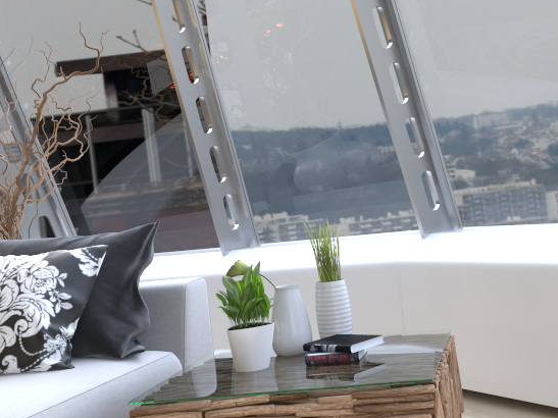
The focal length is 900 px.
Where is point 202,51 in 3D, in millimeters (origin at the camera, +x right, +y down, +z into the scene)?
(-436, -900, 5170)

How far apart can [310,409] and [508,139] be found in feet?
6.54

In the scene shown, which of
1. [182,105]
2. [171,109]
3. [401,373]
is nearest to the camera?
[401,373]

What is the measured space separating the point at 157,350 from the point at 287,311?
88cm

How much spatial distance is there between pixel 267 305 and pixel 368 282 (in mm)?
1421

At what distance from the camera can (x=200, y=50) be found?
17.0 ft

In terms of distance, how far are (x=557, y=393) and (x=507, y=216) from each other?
1125 millimetres

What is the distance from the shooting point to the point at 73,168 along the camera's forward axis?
5.95m

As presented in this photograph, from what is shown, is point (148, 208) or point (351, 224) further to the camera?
point (148, 208)

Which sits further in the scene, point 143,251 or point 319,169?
point 319,169

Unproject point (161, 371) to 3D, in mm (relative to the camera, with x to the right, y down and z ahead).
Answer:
(-467, 651, 3766)

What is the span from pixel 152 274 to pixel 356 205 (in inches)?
48.8

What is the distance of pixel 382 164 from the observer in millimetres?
4935

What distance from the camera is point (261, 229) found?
17.9 ft

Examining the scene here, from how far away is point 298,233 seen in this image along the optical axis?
534 centimetres

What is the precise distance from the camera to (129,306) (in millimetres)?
3835

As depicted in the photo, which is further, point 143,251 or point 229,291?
point 143,251

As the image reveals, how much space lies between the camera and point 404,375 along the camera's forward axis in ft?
9.13

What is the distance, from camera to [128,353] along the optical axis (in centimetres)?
369

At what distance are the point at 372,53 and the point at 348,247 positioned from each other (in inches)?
41.8

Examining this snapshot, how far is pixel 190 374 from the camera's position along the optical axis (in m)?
3.27

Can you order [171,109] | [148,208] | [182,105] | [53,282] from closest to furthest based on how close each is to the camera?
1. [53,282]
2. [182,105]
3. [171,109]
4. [148,208]

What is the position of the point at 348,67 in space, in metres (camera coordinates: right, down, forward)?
(0.37, -0.76, 4.82)
